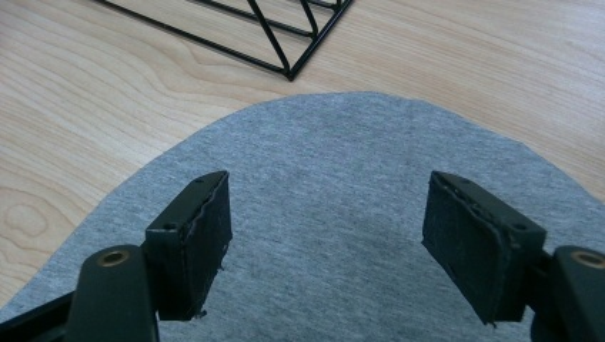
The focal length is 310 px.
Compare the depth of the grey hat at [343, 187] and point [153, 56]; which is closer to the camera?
The grey hat at [343, 187]
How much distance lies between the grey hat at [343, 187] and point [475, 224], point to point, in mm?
70 mm
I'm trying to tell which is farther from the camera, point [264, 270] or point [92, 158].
Point [92, 158]
